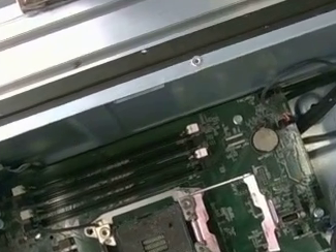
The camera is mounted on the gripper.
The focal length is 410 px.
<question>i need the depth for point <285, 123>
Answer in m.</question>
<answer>0.336</answer>
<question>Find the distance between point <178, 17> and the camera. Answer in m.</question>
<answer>0.384</answer>
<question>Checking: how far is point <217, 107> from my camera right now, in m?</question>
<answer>0.347</answer>
